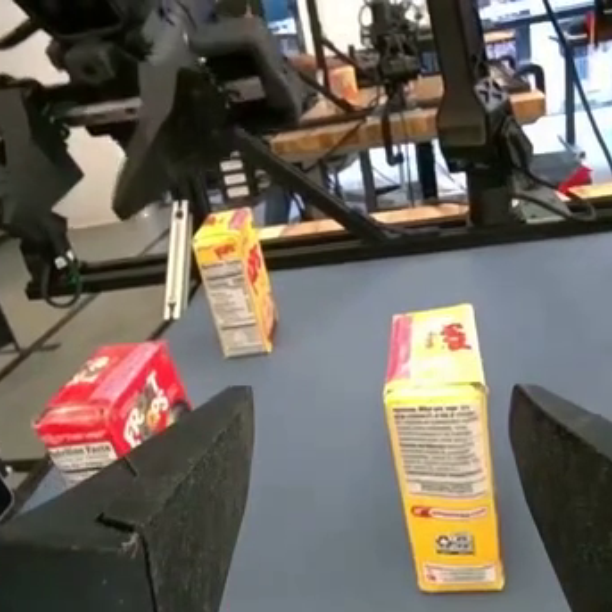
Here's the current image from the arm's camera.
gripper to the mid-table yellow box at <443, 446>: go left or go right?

right

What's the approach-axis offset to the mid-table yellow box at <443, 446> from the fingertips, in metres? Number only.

0.113

